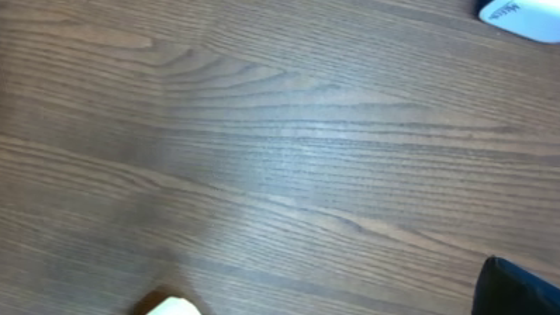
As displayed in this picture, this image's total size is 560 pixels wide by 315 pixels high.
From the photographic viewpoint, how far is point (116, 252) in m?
0.420

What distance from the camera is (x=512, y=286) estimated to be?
0.086 m

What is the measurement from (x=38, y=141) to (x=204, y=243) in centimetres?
18.5

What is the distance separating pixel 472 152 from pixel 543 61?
0.122m

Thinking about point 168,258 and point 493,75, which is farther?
point 493,75

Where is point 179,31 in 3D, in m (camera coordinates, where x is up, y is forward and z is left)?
(0.122, 0.428, 0.098)

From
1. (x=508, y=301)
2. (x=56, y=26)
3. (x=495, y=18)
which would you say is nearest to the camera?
(x=508, y=301)

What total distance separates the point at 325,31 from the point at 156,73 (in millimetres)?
171

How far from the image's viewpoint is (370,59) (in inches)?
18.06

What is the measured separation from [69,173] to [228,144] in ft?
0.501

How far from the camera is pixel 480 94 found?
1.565 ft

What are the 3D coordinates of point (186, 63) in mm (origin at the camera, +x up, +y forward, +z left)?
(90, 429, 91)

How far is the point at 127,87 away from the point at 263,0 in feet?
0.519

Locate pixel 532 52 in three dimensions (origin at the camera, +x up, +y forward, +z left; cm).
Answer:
(10.7, 48.6, -25.3)

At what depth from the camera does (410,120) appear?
465mm

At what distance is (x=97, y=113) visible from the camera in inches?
16.38

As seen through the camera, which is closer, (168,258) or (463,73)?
(168,258)

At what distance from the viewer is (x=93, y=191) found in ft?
1.366

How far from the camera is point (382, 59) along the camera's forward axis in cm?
46.1

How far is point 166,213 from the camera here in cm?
42.7

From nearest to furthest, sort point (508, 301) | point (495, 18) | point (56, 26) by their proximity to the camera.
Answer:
point (508, 301), point (56, 26), point (495, 18)

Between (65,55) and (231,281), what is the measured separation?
26.7cm
